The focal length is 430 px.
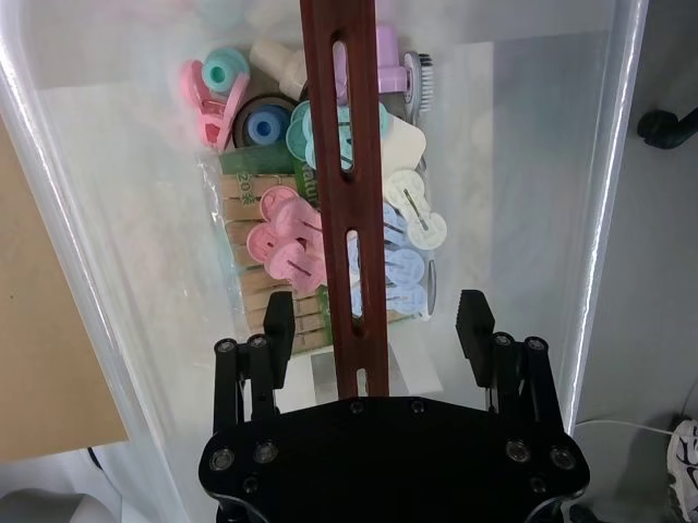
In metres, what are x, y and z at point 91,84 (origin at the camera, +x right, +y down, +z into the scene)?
(-0.161, -0.112, 0.266)

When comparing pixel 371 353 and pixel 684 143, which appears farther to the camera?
pixel 684 143

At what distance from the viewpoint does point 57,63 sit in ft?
0.853

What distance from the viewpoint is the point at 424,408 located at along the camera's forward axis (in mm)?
122

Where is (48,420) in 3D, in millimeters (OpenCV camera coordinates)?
(-277, 147, 394)

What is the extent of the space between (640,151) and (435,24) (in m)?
0.837

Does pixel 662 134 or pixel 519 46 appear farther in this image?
pixel 662 134

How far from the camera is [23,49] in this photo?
0.836 feet

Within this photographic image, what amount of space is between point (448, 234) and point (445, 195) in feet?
0.100

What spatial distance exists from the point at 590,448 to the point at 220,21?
144.0 centimetres

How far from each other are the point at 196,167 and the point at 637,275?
3.526ft

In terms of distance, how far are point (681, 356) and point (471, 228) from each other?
3.876ft

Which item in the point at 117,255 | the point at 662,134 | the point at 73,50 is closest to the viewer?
the point at 73,50

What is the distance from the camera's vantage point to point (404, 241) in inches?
11.24

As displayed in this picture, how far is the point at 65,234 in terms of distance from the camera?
32.7cm

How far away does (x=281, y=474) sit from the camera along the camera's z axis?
0.105m

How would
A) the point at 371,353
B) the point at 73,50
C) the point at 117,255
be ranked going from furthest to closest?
1. the point at 117,255
2. the point at 73,50
3. the point at 371,353

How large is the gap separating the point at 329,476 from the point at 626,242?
1.082m

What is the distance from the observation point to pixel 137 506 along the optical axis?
65.6 cm

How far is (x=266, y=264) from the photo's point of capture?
265 mm

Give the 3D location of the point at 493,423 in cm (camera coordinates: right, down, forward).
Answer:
(4.0, 4.4, 11.7)

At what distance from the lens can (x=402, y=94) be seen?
0.274 m

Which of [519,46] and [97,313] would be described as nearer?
[519,46]
